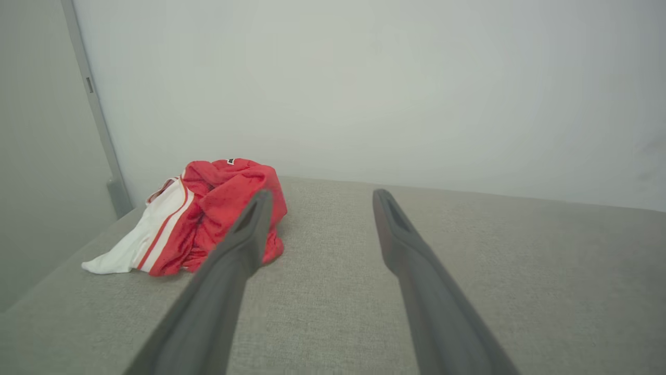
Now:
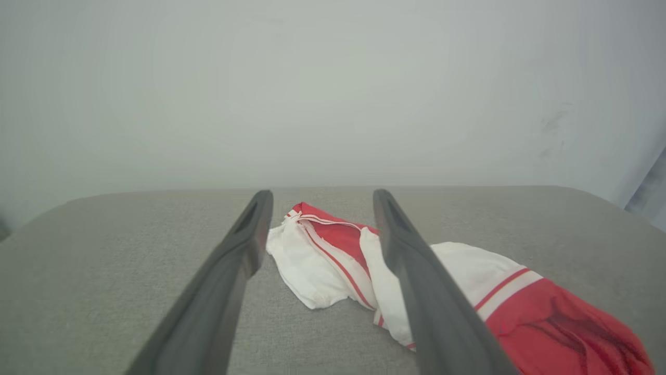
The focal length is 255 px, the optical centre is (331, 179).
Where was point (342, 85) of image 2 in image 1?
[428, 92]
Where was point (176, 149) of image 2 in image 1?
[273, 142]
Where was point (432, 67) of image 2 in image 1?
[522, 77]
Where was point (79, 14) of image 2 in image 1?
[213, 26]
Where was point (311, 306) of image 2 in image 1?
hidden
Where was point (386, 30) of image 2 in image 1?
[477, 42]
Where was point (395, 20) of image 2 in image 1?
[487, 32]
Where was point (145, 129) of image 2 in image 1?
[251, 123]
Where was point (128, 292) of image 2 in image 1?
hidden
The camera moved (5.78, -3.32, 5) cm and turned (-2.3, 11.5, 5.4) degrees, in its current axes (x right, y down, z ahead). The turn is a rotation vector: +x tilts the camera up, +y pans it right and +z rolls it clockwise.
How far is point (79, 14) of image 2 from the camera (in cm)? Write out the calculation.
Same point in image 1: (213, 26)
Lens distortion: too large to triangulate
Estimated depth ≈ 42.8 cm
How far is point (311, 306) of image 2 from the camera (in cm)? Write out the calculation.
Same point in image 1: hidden, so can't triangulate
Estimated depth ≈ 24.1 cm
